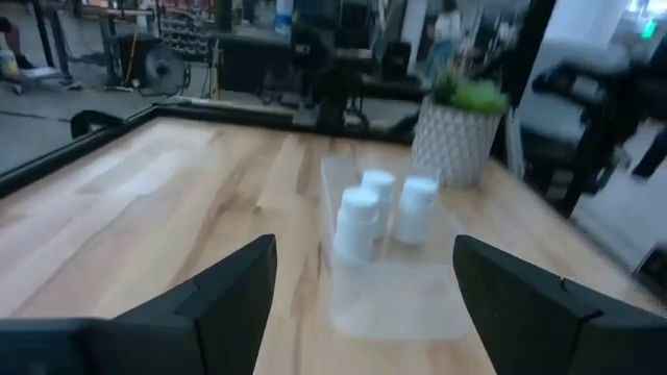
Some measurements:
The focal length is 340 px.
From the viewpoint of this photo, the surface at x=25, y=259 is 316 mm away.
Comparing the surface at x=337, y=279 and the surface at x=202, y=166, the more distant object is the surface at x=202, y=166.
The camera depth at the surface at x=122, y=96 is 3451 mm.
The camera is separated from the surface at x=250, y=207 by 459 mm.
